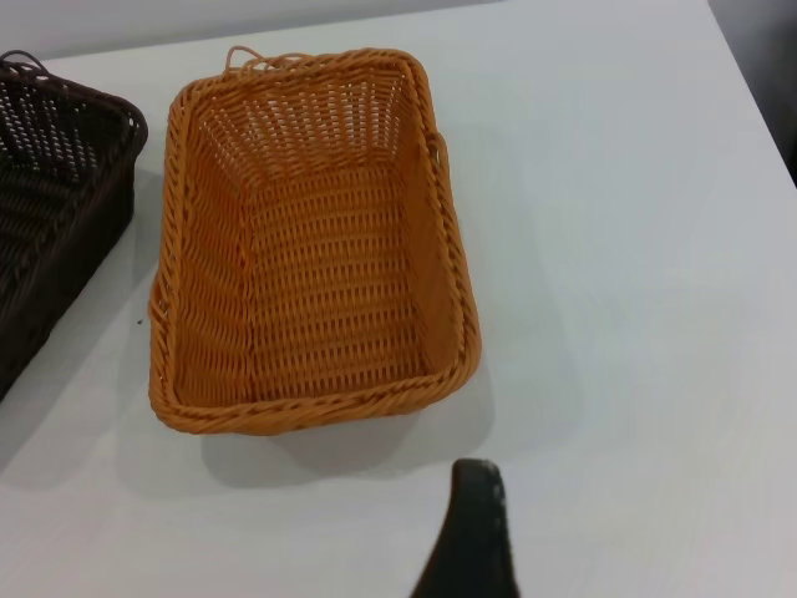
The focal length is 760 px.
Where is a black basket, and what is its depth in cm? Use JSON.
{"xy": [51, 201], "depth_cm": 64.6}
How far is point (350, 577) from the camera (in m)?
0.461
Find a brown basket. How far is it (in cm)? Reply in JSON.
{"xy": [313, 249], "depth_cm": 59.2}
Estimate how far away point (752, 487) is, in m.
0.468
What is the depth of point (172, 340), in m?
0.465
